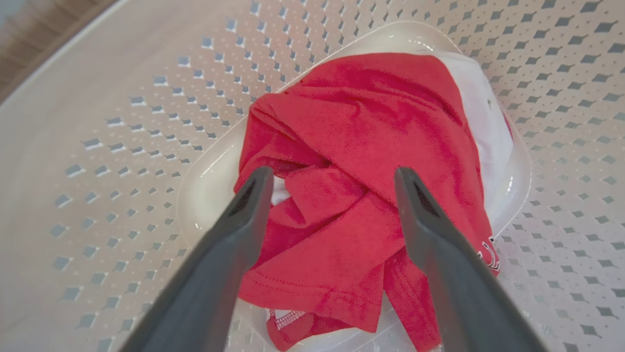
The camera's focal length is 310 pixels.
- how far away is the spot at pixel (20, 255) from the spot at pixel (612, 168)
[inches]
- 10.7 in
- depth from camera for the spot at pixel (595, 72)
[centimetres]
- 14.0 cm
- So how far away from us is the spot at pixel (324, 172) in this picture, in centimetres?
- 16.7 cm
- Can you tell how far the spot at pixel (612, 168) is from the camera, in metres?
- 0.152 m
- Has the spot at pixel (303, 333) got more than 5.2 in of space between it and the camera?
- yes
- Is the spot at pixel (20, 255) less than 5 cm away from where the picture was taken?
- no
